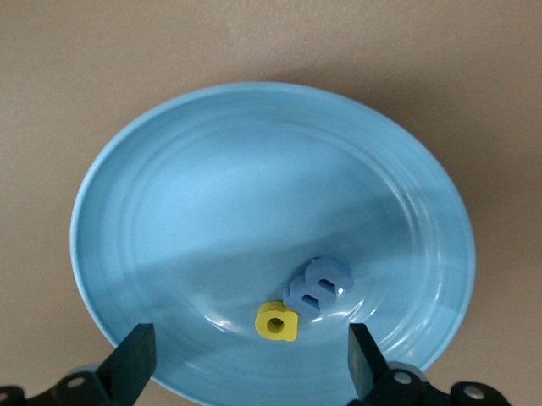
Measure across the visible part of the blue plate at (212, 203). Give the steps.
Real span ≈ 18.7 cm
Opposite edges: (70, 244), (473, 244)
Span in the image = 473 − 70 = 403 px
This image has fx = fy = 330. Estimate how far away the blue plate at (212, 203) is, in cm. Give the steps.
Distance from the camera = focal length × real span ÷ span in the image = 330 × 18.7 ÷ 403 = 15.3 cm
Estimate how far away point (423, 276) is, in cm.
16.7
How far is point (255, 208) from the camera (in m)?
0.169
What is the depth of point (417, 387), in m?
0.100
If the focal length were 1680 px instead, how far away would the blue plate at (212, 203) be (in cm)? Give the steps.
Distance from the camera = focal length × real span ÷ span in the image = 1680 × 18.7 ÷ 403 = 78.0 cm
